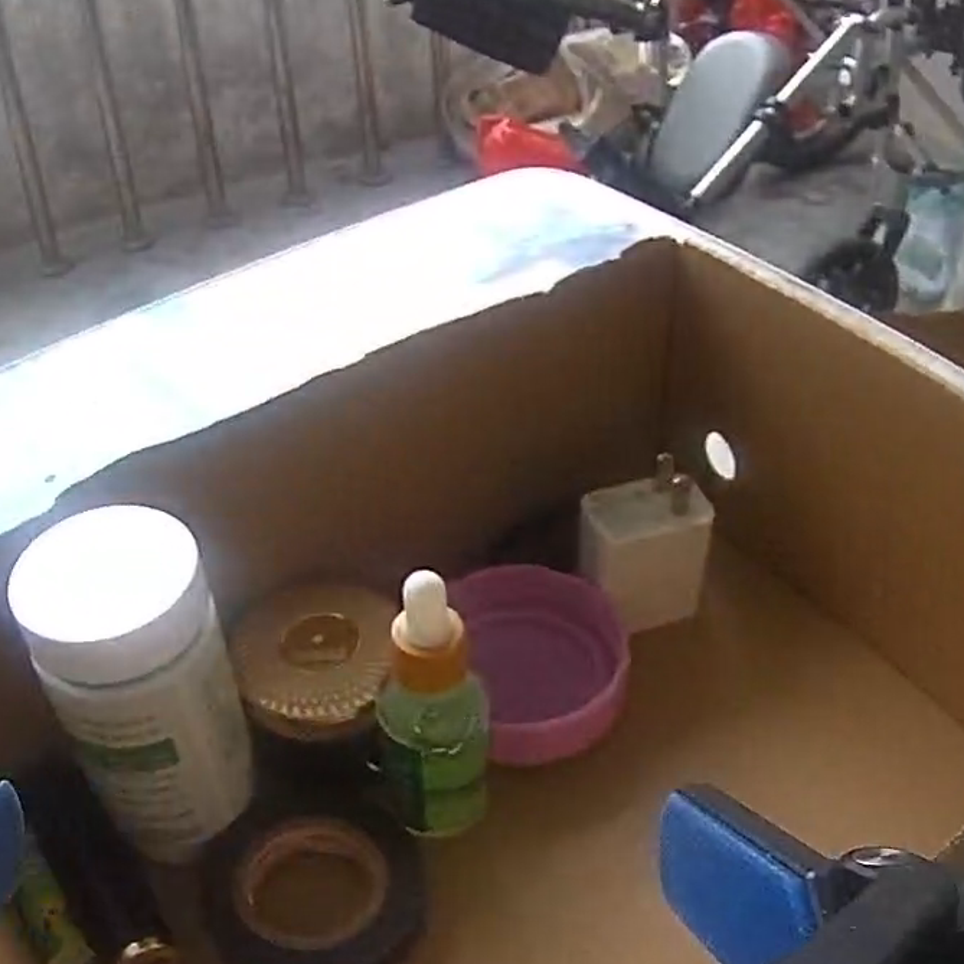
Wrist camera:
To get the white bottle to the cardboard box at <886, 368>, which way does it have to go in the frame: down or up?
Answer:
Up
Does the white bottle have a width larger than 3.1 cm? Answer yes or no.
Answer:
Yes
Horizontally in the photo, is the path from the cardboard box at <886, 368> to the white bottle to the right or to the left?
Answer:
Left
